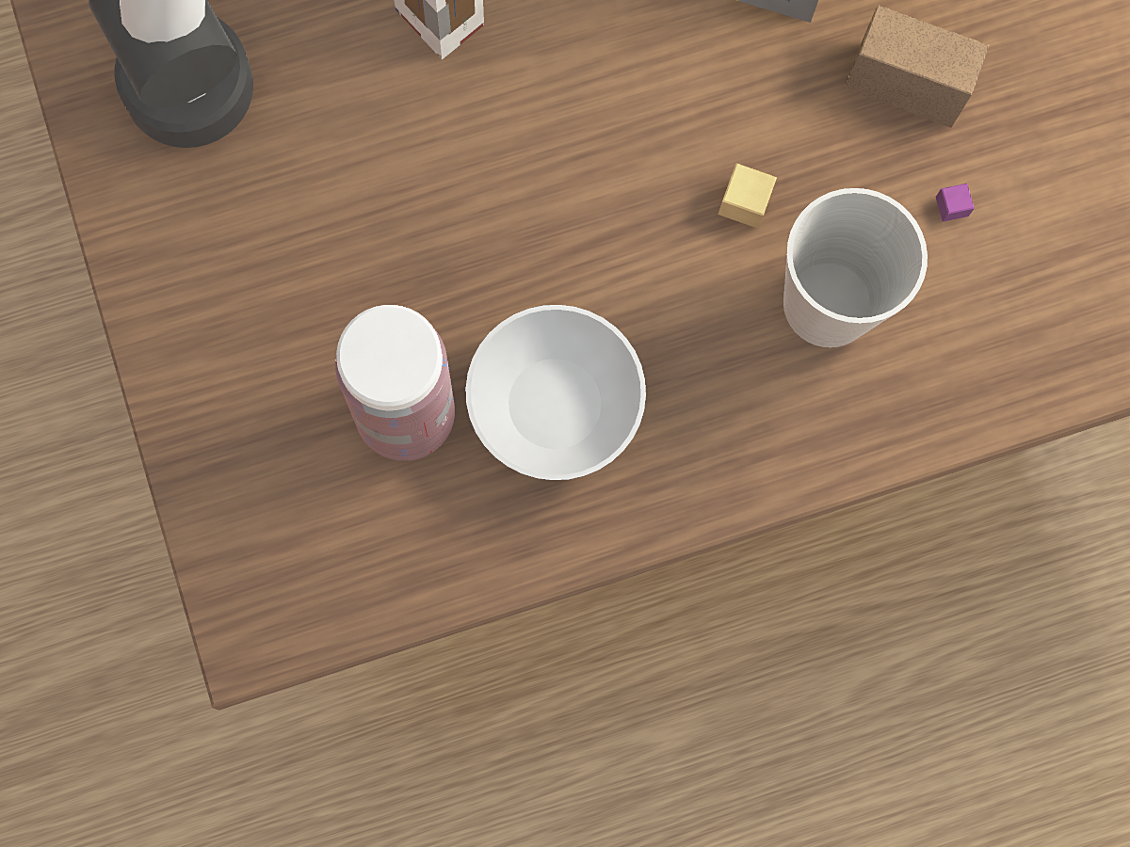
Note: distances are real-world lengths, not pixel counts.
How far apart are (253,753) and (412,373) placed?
0.805 meters

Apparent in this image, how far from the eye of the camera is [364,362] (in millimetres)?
1002

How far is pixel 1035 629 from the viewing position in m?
1.747

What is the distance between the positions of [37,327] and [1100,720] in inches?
42.28

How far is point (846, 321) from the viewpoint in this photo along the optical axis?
1061 mm

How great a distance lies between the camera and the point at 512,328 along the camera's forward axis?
1133mm

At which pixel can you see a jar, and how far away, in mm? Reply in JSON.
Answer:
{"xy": [395, 382], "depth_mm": 1000}

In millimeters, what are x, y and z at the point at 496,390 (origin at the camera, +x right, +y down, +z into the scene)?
(-42, -21, 1143)

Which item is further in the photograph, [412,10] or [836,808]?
[836,808]

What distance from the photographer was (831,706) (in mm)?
1727

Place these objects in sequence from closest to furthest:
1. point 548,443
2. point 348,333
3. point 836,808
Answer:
point 348,333 → point 548,443 → point 836,808

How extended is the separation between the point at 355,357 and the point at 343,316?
16.4cm

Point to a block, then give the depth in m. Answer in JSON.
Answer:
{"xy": [747, 196], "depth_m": 1.155}

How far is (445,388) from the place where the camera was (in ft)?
3.417

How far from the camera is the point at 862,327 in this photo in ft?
3.553

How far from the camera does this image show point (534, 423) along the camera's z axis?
45.08 inches

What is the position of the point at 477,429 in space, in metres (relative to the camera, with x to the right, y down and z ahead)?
(-0.052, 0.004, 1.110)

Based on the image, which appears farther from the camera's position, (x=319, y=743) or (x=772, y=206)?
(x=319, y=743)

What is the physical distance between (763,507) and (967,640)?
0.672 m
